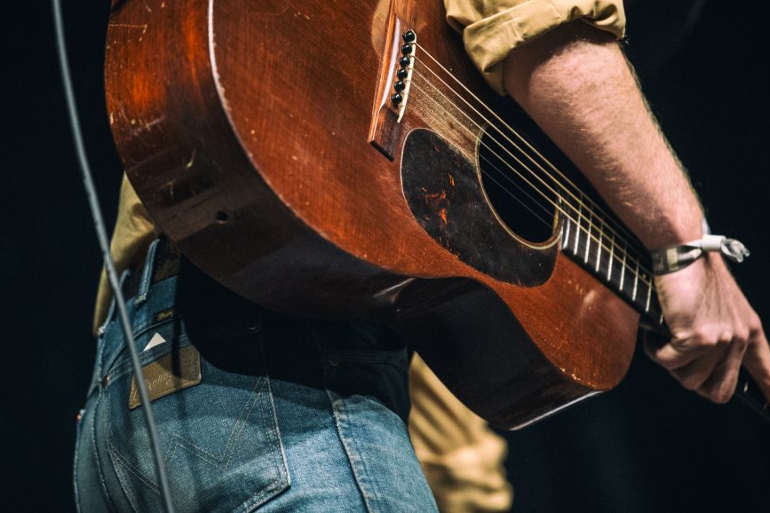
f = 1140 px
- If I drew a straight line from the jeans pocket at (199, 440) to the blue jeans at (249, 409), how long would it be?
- 5 centimetres
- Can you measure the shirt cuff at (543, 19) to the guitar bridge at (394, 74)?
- 15 centimetres
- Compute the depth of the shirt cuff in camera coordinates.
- 104 centimetres
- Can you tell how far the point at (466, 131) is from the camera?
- 111 centimetres
